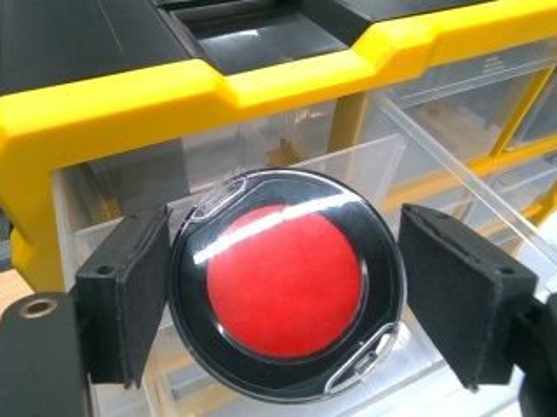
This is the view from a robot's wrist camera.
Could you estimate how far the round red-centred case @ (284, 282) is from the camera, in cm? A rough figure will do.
8 cm

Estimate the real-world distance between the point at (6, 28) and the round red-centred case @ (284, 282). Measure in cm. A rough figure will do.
14 cm

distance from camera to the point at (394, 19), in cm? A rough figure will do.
15 cm

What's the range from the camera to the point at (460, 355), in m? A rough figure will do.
0.08 m

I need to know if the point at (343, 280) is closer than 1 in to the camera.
no

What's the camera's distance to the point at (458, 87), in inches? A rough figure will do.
7 in

